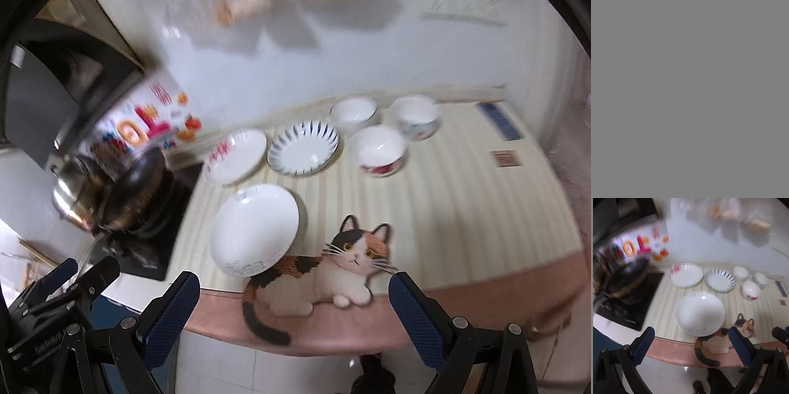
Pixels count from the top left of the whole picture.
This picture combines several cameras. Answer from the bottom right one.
Q1. Along the viewing direction, how far away is the dark wok @ (628, 279) in cm? Round it.
A1. 48

Q2. Depth to the pink-flowered plate @ (685, 276), please. (in cm) Round it.
A2. 56

Q3. From this vantage point, how far off is the blue-rayed plate @ (720, 280) in cm? Round it.
A3. 53

Q4. Along the viewing direction, how far away is the black cooktop @ (633, 312) in cm? Round it.
A4. 42

Q5. Not the pixel distance, the real one: how far is the black cooktop @ (633, 312) from the grey flower @ (700, 313) in cm? Round it.
A5. 35

